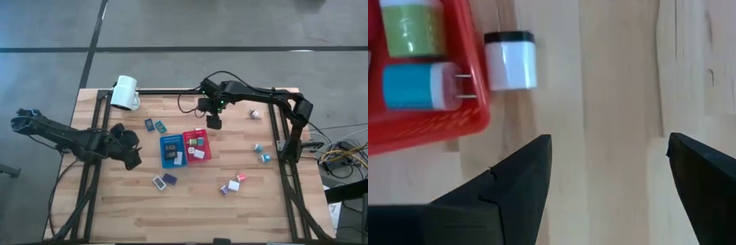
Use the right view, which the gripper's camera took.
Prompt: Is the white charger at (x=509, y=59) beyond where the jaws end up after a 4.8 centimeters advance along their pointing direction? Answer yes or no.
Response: yes

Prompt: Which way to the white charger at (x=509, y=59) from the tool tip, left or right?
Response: left

